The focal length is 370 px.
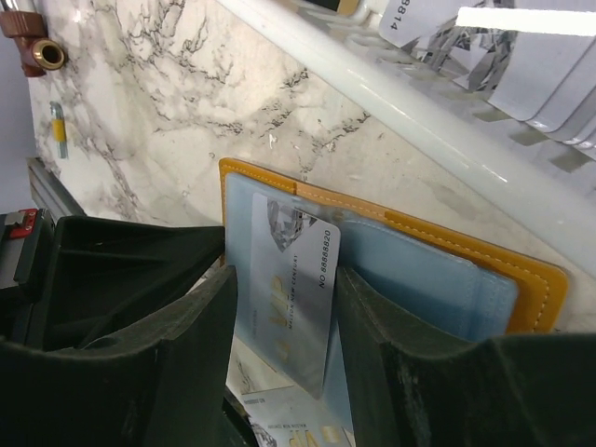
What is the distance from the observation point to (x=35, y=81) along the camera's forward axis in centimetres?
45.0

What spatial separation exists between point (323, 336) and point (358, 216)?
55 millimetres

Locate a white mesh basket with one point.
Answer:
(438,121)

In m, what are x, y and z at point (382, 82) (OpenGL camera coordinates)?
(0.019, 0.033, -0.084)

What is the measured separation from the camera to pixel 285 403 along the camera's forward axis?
8.02 inches

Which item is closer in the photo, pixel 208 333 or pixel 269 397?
pixel 208 333

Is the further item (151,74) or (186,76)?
(151,74)

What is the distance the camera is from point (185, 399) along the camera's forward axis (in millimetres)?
81

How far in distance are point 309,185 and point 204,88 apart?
9.3 cm

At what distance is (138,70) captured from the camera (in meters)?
0.252

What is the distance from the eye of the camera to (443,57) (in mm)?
98

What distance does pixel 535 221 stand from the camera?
0.067 meters

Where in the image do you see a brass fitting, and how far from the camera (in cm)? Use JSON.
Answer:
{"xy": [42, 51], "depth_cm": 34.0}

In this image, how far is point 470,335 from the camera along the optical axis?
4.36 inches

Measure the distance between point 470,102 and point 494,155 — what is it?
3.1 centimetres

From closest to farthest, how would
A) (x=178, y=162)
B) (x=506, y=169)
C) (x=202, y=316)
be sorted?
(x=506, y=169) < (x=202, y=316) < (x=178, y=162)

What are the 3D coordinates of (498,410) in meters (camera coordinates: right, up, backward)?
(0.019, -0.017, -0.034)

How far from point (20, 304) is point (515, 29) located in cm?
17.9

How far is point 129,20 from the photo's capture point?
0.246 meters
